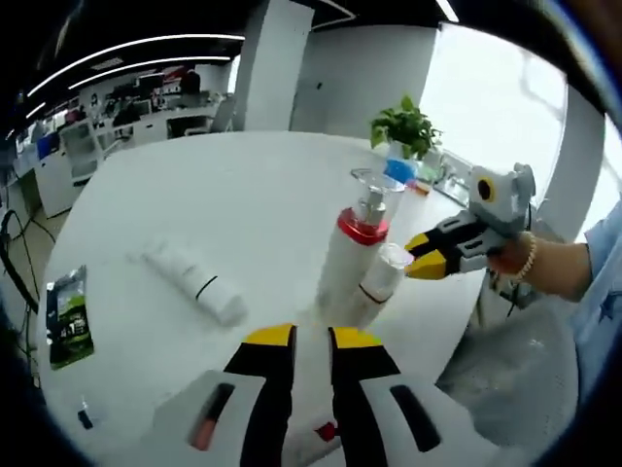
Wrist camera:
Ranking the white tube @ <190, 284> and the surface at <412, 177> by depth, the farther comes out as the surface at <412, 177>.
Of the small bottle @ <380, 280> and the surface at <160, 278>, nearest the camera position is the small bottle @ <380, 280>.
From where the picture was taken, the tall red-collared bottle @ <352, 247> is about 6 in away.
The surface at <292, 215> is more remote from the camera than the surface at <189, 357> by 9 in.
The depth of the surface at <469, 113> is 57 in.
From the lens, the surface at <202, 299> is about 7 in away.
